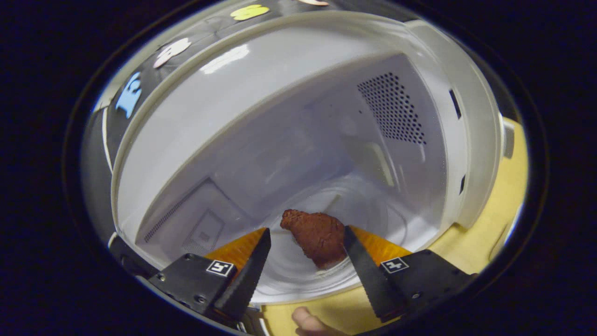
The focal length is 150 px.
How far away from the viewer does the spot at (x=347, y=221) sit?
Close to 21.3 centimeters.

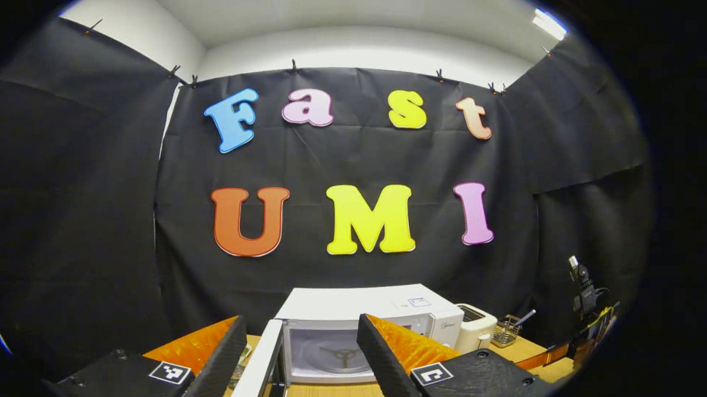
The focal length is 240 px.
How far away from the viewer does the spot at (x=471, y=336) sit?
Close to 42.0 centimeters.

